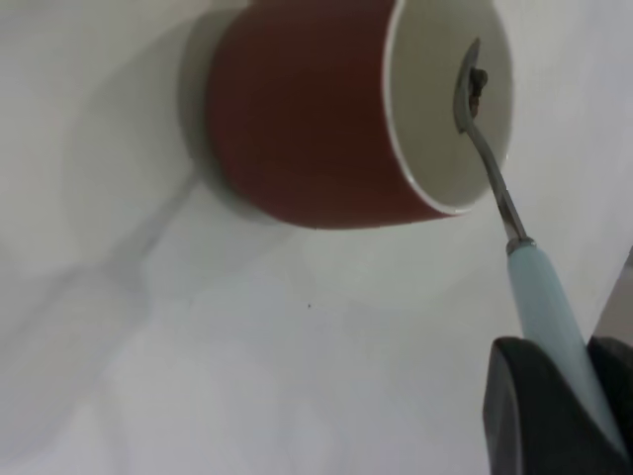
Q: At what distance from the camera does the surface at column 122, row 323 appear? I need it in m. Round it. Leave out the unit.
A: 0.22
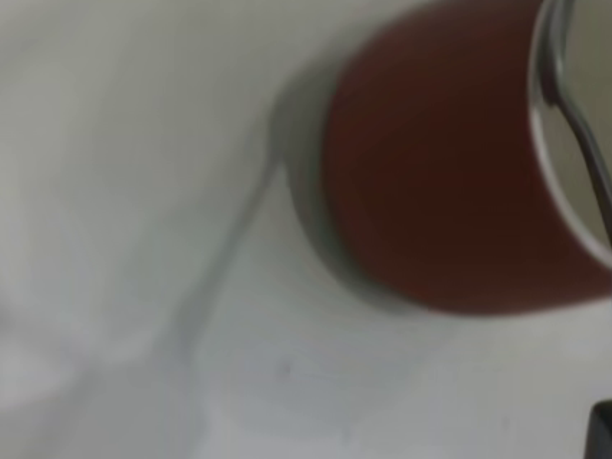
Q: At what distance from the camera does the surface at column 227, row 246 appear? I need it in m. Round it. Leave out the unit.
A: 0.25
